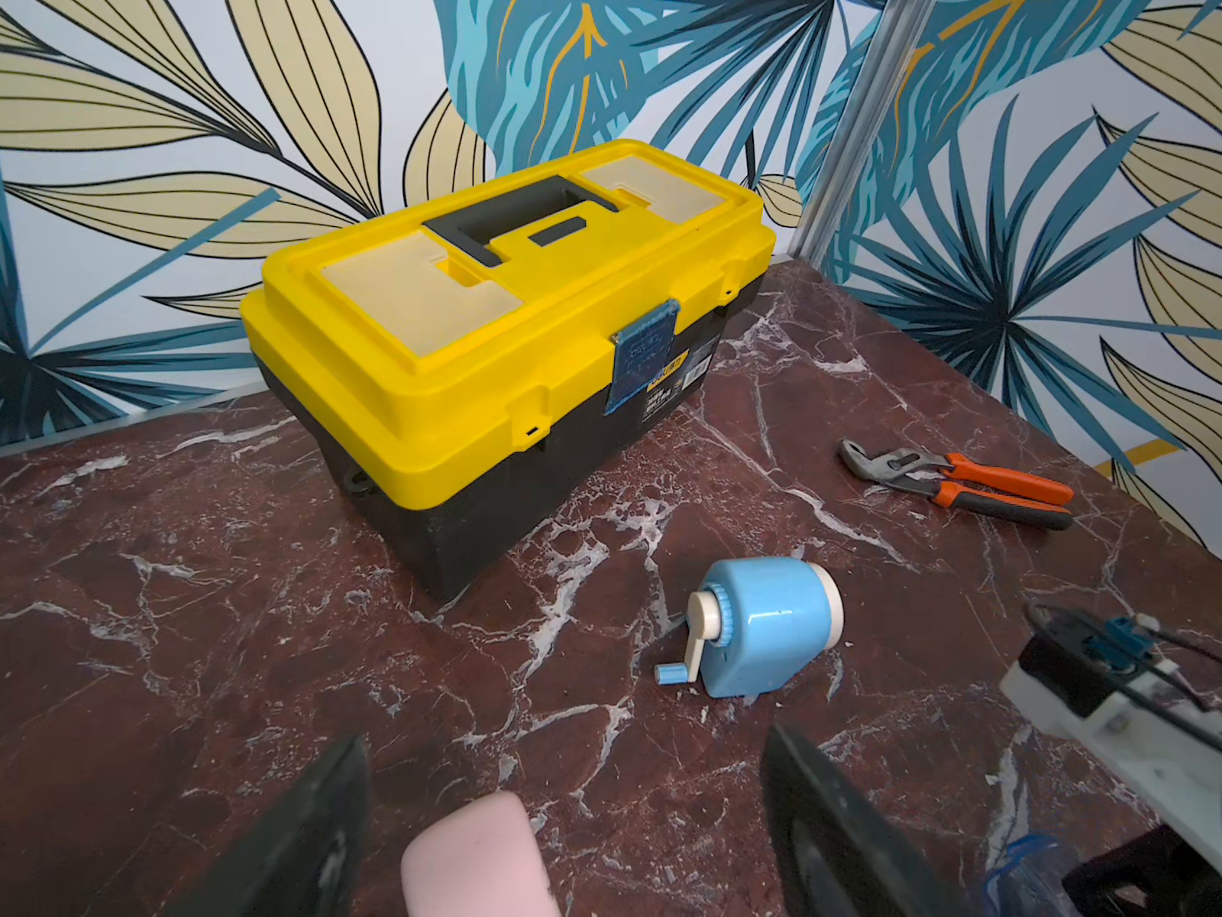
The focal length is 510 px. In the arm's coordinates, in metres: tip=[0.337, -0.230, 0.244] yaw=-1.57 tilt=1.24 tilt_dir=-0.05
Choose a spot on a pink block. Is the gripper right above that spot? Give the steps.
Pink block: at (473, 870)
Where the gripper would land: (519, 874)
Gap right in the picture ≈ -0.019 m
Gap up in the picture ≈ 0.000 m
Picture right, in the arm's axes = (cos(yaw), sin(yaw)) = (cos(-1.57), sin(-1.57)) = (0.001, -1.000)
Picture up, in the arm's axes = (-sin(yaw), cos(yaw)) = (1.000, 0.001)
Move = gap right * picture right + gap up * picture up = -0.019 * (0.001, -1.000) + 0.000 * (1.000, 0.001) = (0.000, 0.019) m
New position = tip + move = (0.337, -0.230) + (0.000, 0.019) = (0.337, -0.211) m
Length of the move = sqrt(0.000^2 + 0.019^2) = 0.019 m
Lined up (within 0.02 m)? 0.019 < 0.02, so yes
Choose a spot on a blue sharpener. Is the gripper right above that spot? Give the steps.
Blue sharpener: at (763, 603)
Where the gripper would land: (519, 874)
Gap right in the picture ≈ 0.127 m
Gap up in the picture ≈ 0.112 m
Picture right, in the arm's axes = (cos(yaw), sin(yaw)) = (cos(-1.57), sin(-1.57)) = (0.001, -1.000)
Picture up, in the arm's axes = (-sin(yaw), cos(yaw)) = (1.000, 0.001)
Move = gap right * picture right + gap up * picture up = 0.127 * (0.001, -1.000) + 0.112 * (1.000, 0.001) = (0.112, -0.127) m
New position = tip + move = (0.337, -0.230) + (0.112, -0.127) = (0.449, -0.357) m
Length of the move = sqrt(0.112^2 + (-0.127)^2) = 0.169 m
Lined up (within 0.02 m)? 0.169 >= 0.02, so no
